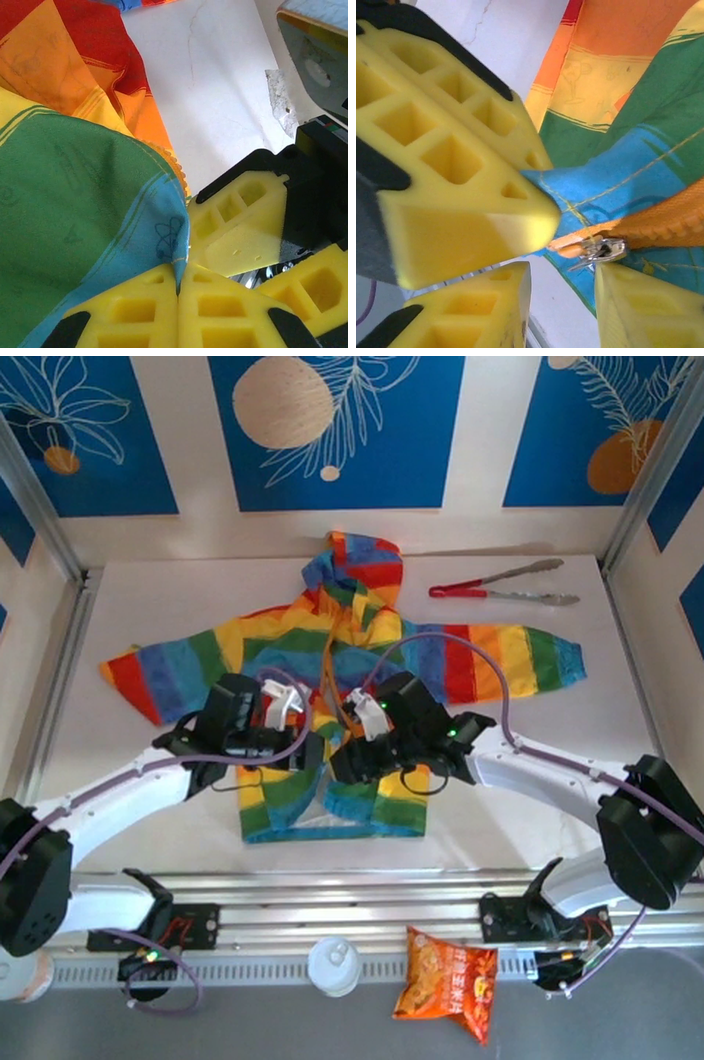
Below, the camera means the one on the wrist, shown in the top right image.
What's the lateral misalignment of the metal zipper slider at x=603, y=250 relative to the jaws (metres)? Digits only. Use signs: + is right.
+0.011
